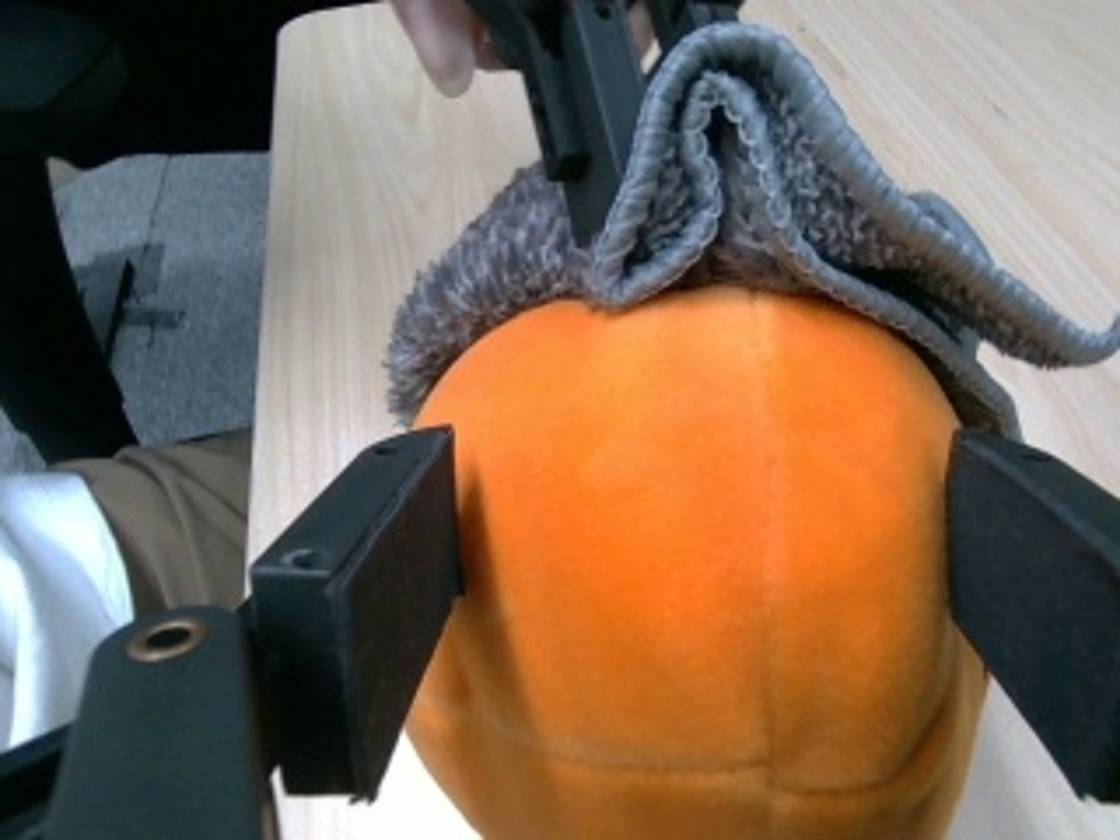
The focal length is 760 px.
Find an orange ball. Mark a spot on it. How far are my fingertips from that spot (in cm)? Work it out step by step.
Where the fingertips would meet: at (682, 464), depth ≈ 11.2 cm
Orange ball: at (708, 673), depth ≈ 8.0 cm
Forward = object depth - fingertip depth = 8.0 - 11.2 = -3.2 cm
Right of the fingertips ≈ 0.0 cm
Down from the fingertips ≈ 2.0 cm
Total distance = √(forward² + right² + down²) = √((-3.2)² + 0.0² + 2.0²) = 3.8 cm
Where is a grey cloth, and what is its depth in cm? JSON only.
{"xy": [761, 204], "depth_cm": 10.7}
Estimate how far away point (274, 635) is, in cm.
6.5
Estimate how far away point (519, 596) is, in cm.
8.9
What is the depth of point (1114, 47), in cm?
39.9
